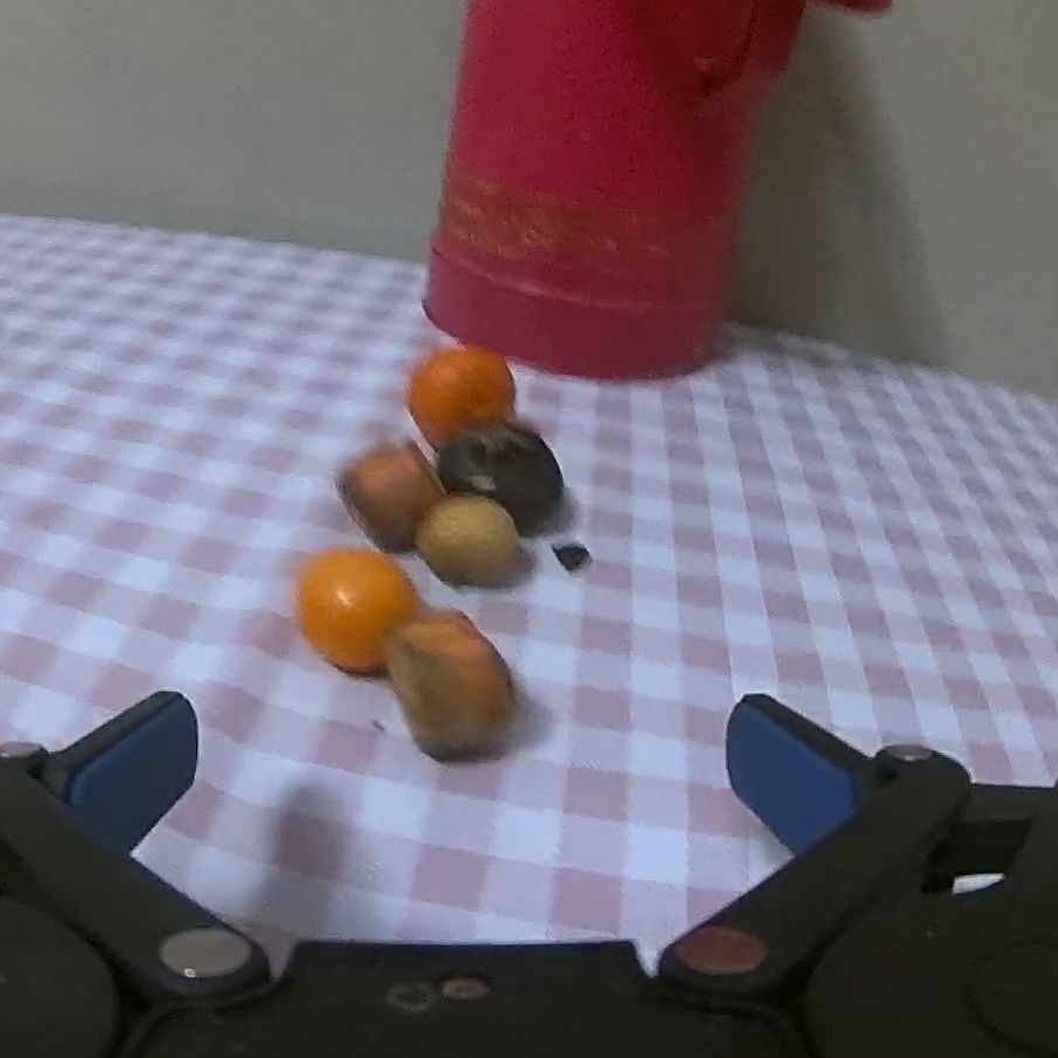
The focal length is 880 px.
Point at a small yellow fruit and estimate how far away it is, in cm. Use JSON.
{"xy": [471, 543], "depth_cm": 24.6}
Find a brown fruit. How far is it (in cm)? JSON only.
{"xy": [451, 681], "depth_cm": 18.5}
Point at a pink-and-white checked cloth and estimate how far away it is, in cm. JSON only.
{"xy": [79, 517], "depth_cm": 26.0}
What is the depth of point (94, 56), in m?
0.497
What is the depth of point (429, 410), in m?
0.308
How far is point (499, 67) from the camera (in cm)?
35.3
